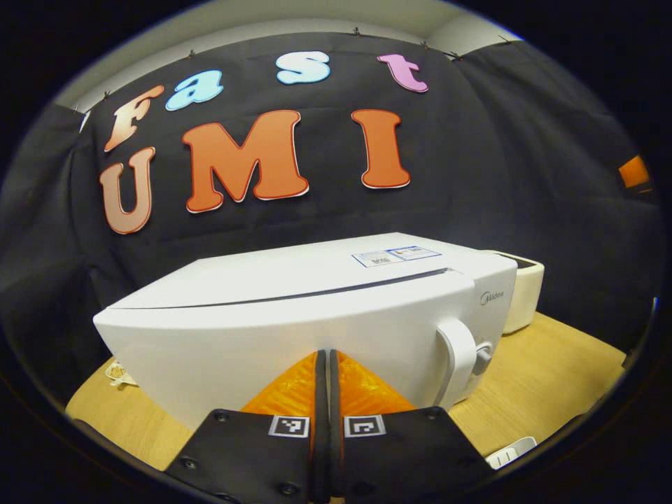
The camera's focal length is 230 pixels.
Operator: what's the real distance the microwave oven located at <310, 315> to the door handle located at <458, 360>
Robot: 108 mm
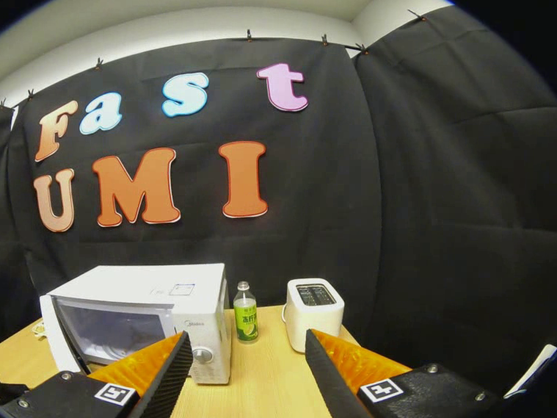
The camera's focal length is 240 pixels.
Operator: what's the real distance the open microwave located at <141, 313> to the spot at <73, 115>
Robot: 1063 mm
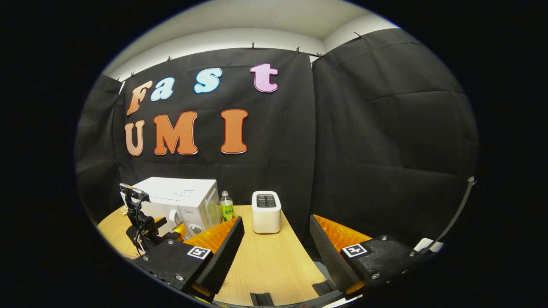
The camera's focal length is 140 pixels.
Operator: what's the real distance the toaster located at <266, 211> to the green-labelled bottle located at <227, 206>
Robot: 213 mm
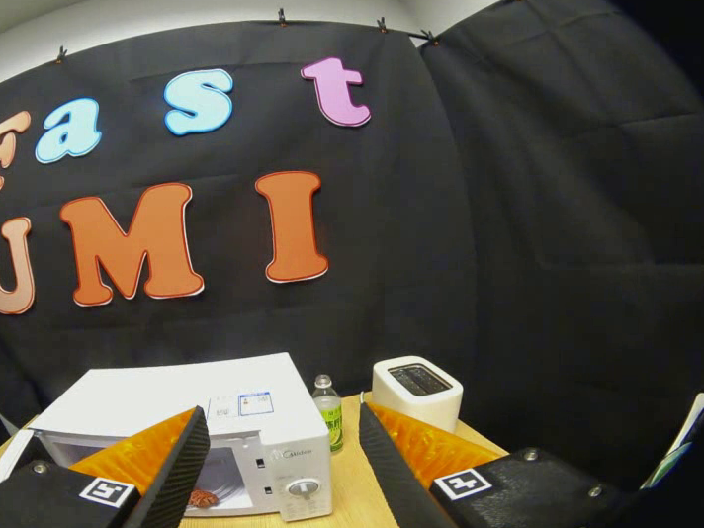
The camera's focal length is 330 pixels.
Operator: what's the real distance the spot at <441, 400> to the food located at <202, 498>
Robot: 454 mm
